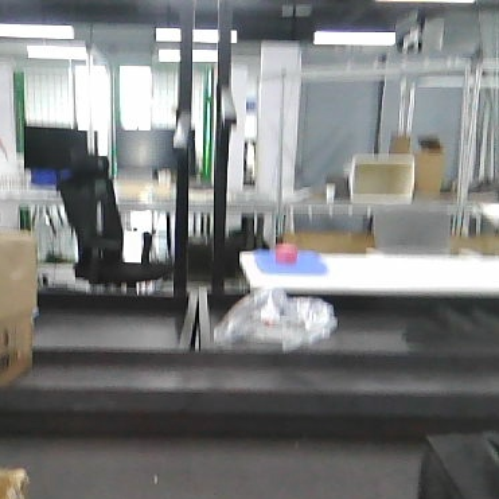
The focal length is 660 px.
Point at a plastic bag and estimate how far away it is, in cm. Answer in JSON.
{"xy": [268, 316], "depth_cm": 163.4}
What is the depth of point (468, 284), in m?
2.091
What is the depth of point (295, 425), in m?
0.940
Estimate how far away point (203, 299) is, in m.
1.842
